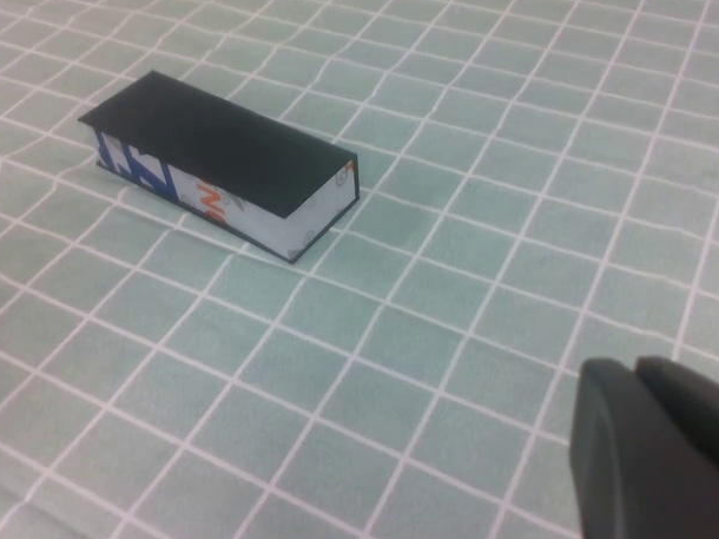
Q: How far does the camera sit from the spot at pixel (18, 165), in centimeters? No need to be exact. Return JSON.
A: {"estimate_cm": 48}
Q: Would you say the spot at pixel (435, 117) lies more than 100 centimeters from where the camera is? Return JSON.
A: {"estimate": false}
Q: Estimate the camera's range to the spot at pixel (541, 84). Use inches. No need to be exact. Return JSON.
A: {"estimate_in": 20}
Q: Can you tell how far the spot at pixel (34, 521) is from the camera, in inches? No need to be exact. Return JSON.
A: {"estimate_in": 12}
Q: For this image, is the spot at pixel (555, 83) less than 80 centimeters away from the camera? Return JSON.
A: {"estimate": true}
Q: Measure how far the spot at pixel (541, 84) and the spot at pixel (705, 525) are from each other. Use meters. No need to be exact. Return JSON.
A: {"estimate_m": 0.48}
